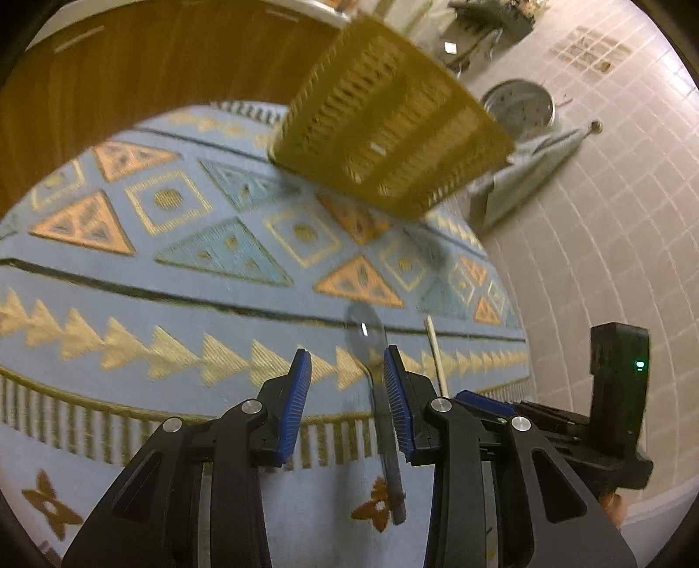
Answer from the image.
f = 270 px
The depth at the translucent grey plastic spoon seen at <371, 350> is 18.9 centimeters.
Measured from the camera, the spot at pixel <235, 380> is 12.7 centimeters away.
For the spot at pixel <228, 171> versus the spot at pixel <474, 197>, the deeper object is the spot at pixel <474, 197>.
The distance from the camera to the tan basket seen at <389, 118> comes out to 17.4 centimeters.
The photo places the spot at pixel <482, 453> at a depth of 6.1 centimeters.
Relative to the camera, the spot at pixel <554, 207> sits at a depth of 46.8 centimeters.
